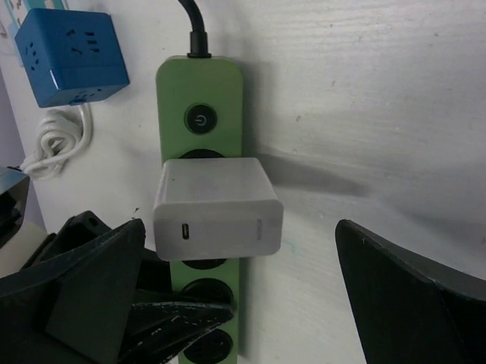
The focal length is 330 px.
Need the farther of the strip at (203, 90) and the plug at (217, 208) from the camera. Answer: the strip
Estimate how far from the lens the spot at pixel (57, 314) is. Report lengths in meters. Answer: 0.080 meters
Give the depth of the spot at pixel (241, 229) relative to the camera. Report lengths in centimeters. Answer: 14.0 centimeters
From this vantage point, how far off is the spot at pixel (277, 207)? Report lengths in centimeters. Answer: 13.9 centimeters
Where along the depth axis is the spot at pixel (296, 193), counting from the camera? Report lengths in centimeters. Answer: 19.5 centimeters
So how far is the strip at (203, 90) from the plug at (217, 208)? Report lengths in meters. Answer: 0.068 meters
